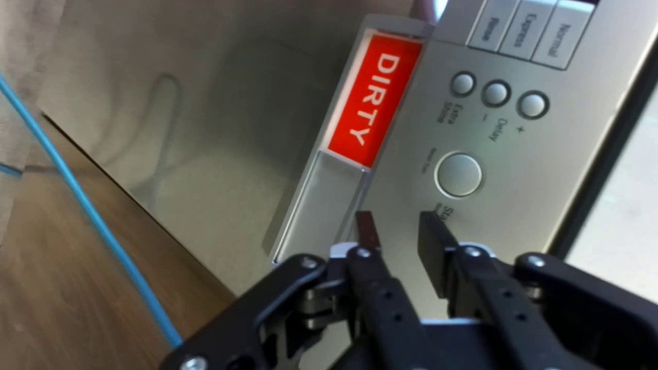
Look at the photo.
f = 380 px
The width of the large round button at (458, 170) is 2.2 cm.
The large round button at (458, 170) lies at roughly 19.1 cm from the camera.
